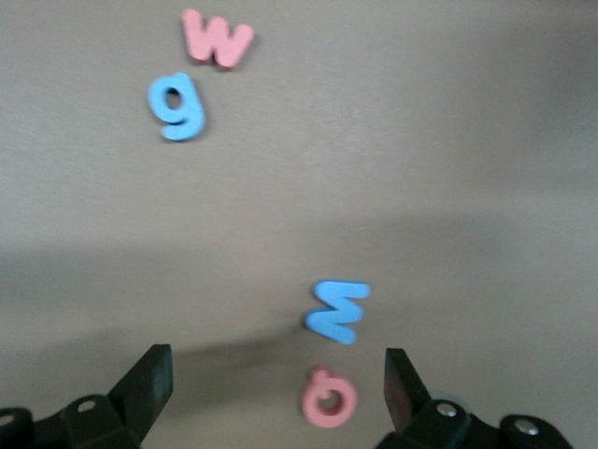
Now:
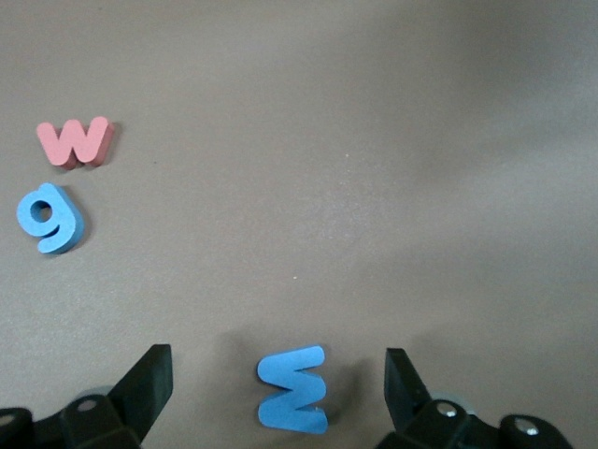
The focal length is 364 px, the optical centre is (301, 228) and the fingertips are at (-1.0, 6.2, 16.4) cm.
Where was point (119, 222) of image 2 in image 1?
[235, 131]
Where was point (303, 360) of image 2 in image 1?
[352, 291]
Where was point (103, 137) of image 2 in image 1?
[243, 47]
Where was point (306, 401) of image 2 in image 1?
[345, 320]
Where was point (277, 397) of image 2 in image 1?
[325, 311]
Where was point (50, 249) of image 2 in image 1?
[173, 137]
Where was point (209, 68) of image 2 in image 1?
[352, 13]
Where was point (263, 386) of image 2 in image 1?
[316, 300]
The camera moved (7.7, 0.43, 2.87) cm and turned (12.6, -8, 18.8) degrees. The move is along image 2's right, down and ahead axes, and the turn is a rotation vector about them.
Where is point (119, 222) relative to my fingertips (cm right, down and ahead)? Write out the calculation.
Same point in image 1: (235, 131)
Lens distortion: small
Without the rotation = (235, 131) rotated by (-12.6, 8, -18.8) degrees = (273, 230)
Parallax in x = 273 - 119 = 154 px
Pixels from centre = 273 - 301 = -28 px
Depth = (focal length × move right - pixels from centre × move ahead) / parallax = (364 × 7.7 - (-28) × 2.87) / 154 = (2802.8 - (-80.36)) / 154 = 2883.16 / 154 = 18.7 cm
Right of the camera ≈ -9.5 cm
Down from the camera ≈ -0.3 cm
Offset = (right, down, depth) - fingertips = (-9.5, -0.3, 18.7) - (-1.0, 6.2, 16.4) = (-8.5, -6.5, 2.3) cm
Between the fingers? no
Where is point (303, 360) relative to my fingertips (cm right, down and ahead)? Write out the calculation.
Same point in image 1: (352, 291)
Lens distortion: small
Without the rotation = (352, 291) rotated by (-12.6, 8, -18.8) degrees = (443, 349)
Parallax in x = 443 - 303 = 140 px
Pixels from centre = 443 - 301 = 142 px
Depth = (focal length × move right - pixels from centre × move ahead) / parallax = (364 × 7.7 - 142 × 2.87) / 140 = (2802.8 - 407.54) / 140 = 2395.26 / 140 = 17.1 cm
Right of the camera = (x - centre x) × depth / focal length = (303 - 301) × 17.1 / 364 = 0.1 cm
Down from the camera = (y - centre y) × depth / focal length = (360 - 228) × 17.1 / 364 = 6.2 cm
Offset = (right, down, depth) - fingertips = (0.1, 6.2, 17.1) - (-1.0, 6.2, 16.4) = (1.1, 0.0, 0.7) cm
Between the fingers? maybe
